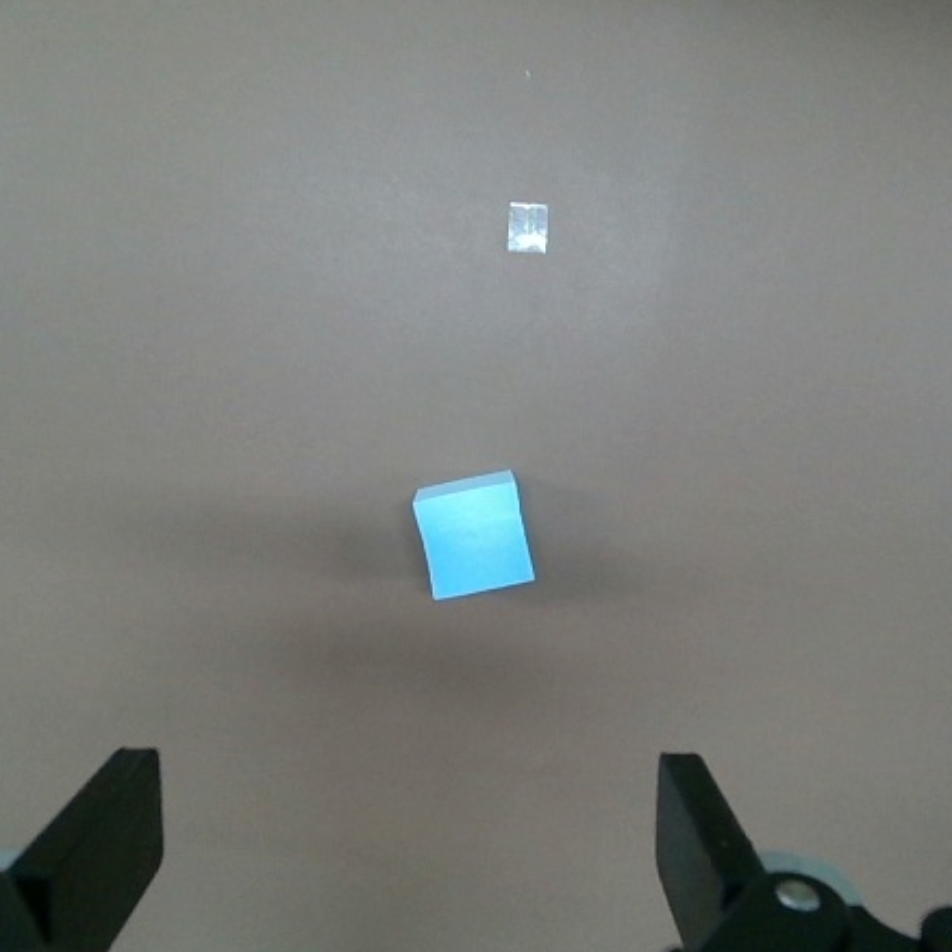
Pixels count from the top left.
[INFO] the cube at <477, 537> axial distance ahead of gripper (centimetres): 33
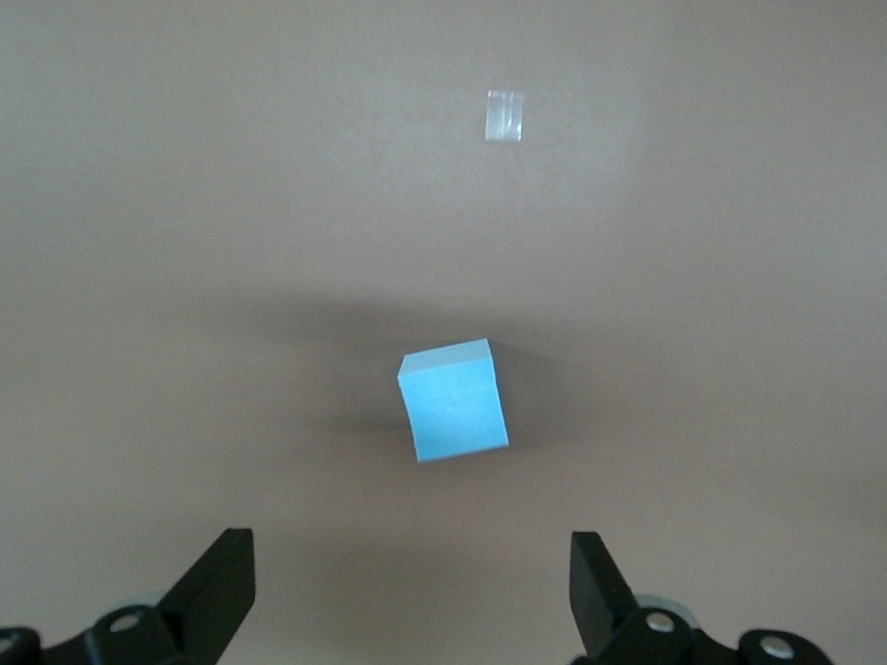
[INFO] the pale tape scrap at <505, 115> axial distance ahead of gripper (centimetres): 21
